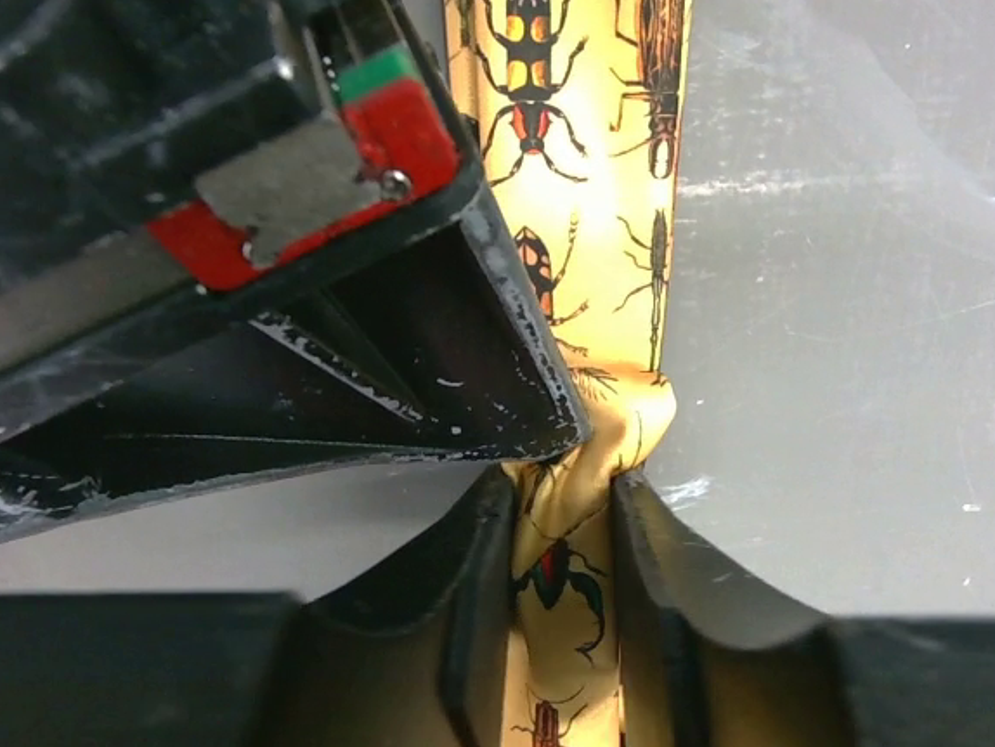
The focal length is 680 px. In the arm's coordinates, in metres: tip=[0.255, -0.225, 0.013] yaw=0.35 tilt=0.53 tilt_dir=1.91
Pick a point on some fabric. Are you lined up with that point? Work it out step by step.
Fabric: pixel (567, 75)
Spot straight below the gripper: (562, 479)
Offset right in the picture: about 0.002 m
Offset up in the picture: about 0.081 m
Picture right, in the arm's axes = (cos(yaw), sin(yaw)) = (cos(0.35), sin(0.35)) = (0.939, 0.343)
Picture up, in the arm's axes = (-sin(yaw), cos(yaw)) = (-0.343, 0.939)
Move = offset right * picture right + offset up * picture up = 0.002 * (0.939, 0.343) + 0.081 * (-0.343, 0.939) = (-0.026, 0.077) m
Goal = tip + move = (0.255, -0.225) + (-0.026, 0.077) = (0.229, -0.148) m
Length of the move = sqrt((-0.026)^2 + 0.077^2) = 0.081 m
Lined up (within 0.02 m)? 0.081 >= 0.02, so no
